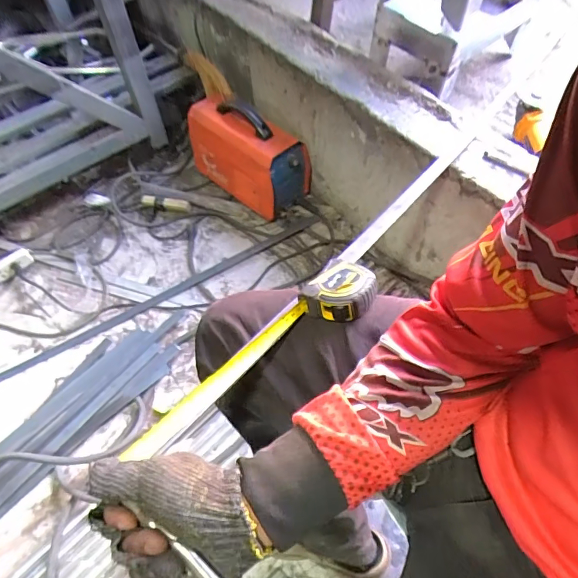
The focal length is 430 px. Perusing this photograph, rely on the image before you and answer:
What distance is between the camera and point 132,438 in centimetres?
87.4

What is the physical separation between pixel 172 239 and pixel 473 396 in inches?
38.55

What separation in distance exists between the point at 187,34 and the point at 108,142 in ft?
1.248

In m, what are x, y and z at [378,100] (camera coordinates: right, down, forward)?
(0.187, -0.395, 0.908)

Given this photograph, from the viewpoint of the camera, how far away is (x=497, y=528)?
1.055 ft

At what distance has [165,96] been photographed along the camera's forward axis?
4.484ft

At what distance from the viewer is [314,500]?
313 millimetres

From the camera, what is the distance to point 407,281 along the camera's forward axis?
1063mm

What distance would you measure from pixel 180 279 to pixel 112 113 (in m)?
0.466

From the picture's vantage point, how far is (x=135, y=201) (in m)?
1.263

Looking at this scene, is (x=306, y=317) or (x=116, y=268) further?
(x=116, y=268)

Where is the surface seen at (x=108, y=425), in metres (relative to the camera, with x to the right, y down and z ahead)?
(-0.379, 0.286, 0.908)

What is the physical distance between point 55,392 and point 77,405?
60 mm

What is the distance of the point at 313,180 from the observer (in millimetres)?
1193

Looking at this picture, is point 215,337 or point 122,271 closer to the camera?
point 215,337

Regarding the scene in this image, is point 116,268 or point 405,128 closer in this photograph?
point 405,128

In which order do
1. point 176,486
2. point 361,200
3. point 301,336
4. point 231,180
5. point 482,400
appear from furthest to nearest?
point 231,180
point 361,200
point 301,336
point 482,400
point 176,486

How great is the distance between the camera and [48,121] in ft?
4.181

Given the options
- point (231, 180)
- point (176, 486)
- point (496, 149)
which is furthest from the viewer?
point (231, 180)

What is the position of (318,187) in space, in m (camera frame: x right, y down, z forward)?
(0.081, -0.284, 1.215)

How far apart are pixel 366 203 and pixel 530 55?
0.594 metres

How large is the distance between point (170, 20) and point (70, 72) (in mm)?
342

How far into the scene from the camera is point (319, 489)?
1.030ft
